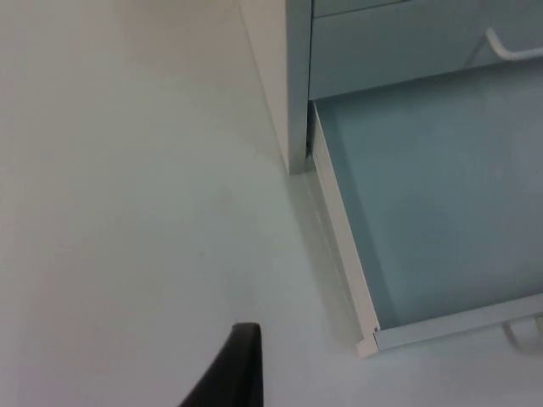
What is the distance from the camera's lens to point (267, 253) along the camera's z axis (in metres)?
0.43

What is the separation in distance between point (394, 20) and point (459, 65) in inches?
3.19

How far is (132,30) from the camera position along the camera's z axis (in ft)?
1.83

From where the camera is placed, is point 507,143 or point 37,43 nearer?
point 507,143

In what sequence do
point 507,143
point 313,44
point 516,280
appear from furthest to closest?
point 507,143, point 516,280, point 313,44

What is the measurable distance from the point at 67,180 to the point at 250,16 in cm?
22.8

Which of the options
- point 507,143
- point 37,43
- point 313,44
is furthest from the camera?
point 37,43

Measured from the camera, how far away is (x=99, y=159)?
0.48 metres

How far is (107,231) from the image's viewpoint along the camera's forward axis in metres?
0.45

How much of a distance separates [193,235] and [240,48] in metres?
0.22

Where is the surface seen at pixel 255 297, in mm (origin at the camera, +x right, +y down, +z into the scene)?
(-15, 68, 416)

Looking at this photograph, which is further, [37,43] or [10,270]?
[37,43]

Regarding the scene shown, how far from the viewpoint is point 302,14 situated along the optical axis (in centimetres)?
30.6

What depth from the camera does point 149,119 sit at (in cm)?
50.3

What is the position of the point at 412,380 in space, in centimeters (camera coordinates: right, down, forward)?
(10.1, 12.2, 38.3)

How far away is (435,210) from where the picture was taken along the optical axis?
17.10 inches

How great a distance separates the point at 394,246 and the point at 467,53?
0.502 ft

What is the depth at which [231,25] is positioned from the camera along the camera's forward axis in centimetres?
55.9

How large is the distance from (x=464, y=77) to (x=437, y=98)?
0.102 feet

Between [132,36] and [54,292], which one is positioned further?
[132,36]

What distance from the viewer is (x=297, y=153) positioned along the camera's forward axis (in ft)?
1.44

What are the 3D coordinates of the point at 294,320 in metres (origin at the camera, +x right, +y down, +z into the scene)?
(0.016, 0.084, 0.406)

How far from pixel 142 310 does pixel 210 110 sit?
20.5 centimetres
